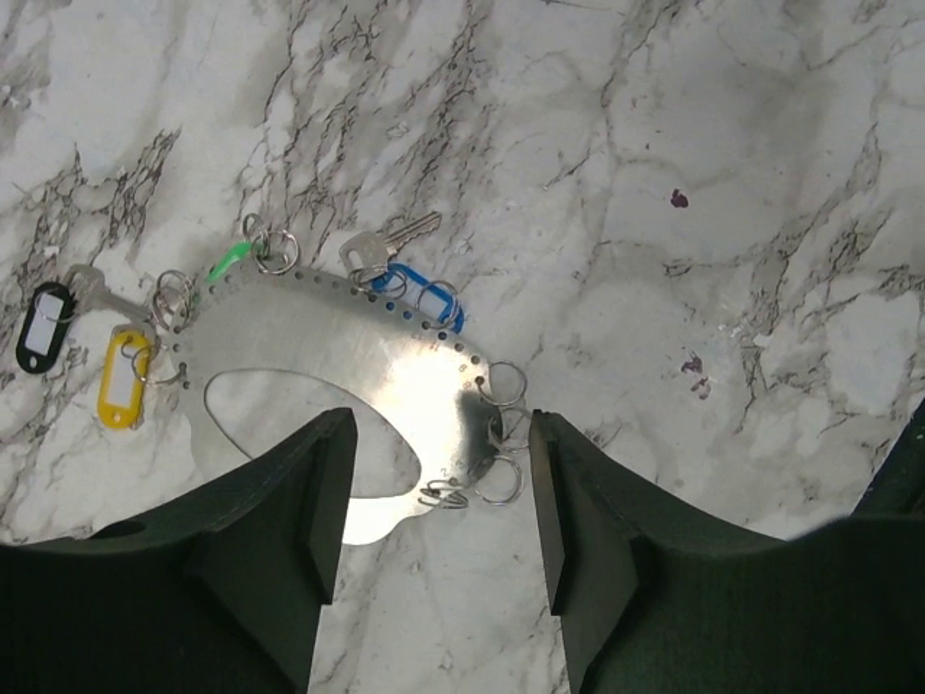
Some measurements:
Which side edge of the image does the black oval key near (49, 314) fail to be nearer to than the silver key near (367, 253), left or right? Right.
Which way would a fan aimed from the yellow key near (120, 391) at the silver key near (367, 253) push the air, left or right as seen by the camera? Right.
Measuring distance in pixels from the image's bottom edge, which of the silver key near (367, 253) or the yellow key near (120, 391) is closer? The yellow key.
